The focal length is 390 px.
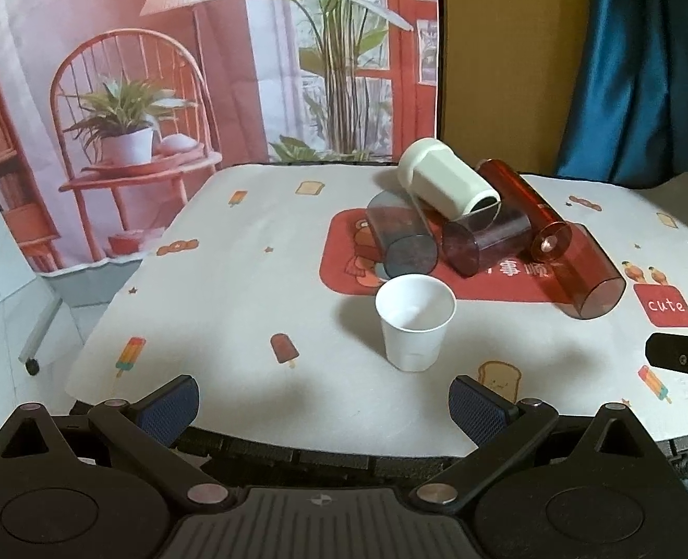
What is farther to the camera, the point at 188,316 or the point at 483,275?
the point at 483,275

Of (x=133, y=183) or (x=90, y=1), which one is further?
(x=133, y=183)

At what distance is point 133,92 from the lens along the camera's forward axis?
26.64 inches

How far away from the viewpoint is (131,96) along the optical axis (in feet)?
2.235

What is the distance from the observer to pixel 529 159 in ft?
2.214

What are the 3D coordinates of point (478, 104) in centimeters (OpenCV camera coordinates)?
(27.3, -35.1, 69.6)

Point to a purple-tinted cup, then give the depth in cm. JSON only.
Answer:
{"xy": [488, 241], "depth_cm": 38.5}

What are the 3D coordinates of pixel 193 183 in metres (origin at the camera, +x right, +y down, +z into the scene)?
(-0.344, -0.223, 0.834)

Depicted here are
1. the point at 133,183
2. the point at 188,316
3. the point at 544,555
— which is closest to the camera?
the point at 544,555

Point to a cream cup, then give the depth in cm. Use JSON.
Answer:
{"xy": [449, 184], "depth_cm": 45.9}

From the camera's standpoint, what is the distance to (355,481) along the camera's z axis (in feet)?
0.861

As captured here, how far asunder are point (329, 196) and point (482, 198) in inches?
8.88

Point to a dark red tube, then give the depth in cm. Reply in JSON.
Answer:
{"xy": [535, 204], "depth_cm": 43.2}

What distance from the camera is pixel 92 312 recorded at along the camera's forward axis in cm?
107.6

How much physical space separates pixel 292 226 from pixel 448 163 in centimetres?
21.9

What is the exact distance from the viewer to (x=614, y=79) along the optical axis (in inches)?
17.96

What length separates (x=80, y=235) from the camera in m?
0.892

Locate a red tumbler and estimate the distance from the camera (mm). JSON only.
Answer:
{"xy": [584, 272], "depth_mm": 349}

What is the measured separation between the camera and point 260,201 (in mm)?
566

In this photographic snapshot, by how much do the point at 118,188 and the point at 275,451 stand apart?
81.8 cm

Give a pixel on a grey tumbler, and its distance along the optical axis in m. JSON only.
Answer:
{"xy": [400, 241], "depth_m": 0.383}

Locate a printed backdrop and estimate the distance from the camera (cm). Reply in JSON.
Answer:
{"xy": [120, 64], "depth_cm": 62.7}

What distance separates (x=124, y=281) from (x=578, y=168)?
116.4cm
